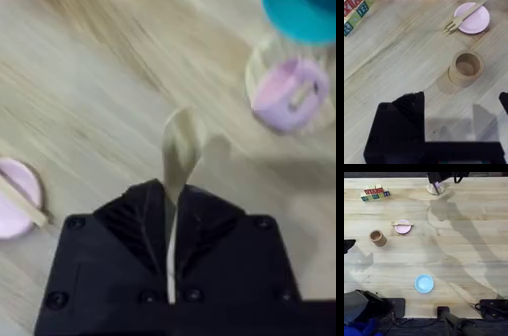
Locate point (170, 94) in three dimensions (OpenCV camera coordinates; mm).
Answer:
(2, -74, 374)

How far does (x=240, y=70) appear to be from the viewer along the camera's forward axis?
36.9 centimetres

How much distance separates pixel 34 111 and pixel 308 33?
0.276 meters

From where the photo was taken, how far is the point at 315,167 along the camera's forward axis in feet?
1.182

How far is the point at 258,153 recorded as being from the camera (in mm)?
365

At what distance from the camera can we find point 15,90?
1.270ft

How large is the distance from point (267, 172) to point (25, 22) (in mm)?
294

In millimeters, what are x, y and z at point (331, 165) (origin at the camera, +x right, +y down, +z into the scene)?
(158, -3, 359)

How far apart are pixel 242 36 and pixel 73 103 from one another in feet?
0.604

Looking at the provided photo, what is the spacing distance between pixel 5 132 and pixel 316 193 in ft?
1.052

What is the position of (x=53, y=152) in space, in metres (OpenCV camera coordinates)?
(-0.118, -0.016, 0.381)

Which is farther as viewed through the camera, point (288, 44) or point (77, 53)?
point (77, 53)

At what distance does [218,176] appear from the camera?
36.7 centimetres

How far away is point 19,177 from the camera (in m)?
0.374

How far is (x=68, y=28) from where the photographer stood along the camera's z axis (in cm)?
38.5

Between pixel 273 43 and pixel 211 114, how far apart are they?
0.091 meters

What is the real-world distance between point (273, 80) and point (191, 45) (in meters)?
0.097

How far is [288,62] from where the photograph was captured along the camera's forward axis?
1.020 ft

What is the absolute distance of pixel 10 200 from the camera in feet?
1.204

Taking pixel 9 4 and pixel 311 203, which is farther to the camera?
pixel 9 4
